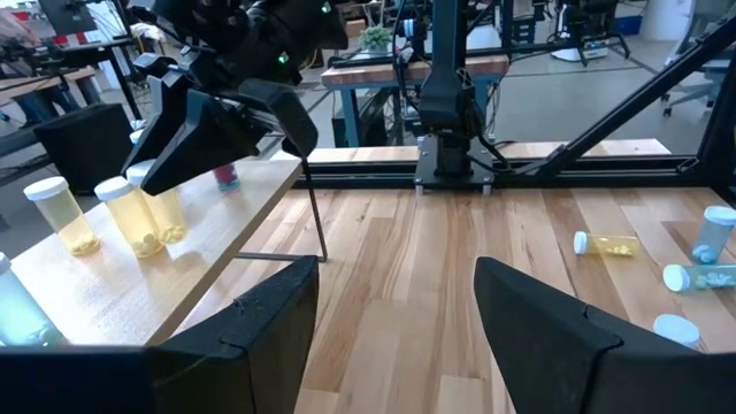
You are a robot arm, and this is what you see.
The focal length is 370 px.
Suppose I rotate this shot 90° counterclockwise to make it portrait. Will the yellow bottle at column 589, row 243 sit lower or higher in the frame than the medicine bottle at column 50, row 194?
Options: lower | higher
higher
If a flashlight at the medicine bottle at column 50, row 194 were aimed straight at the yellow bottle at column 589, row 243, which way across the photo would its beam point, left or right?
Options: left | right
right
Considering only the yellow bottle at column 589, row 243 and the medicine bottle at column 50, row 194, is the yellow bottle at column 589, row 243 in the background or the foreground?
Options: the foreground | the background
the background
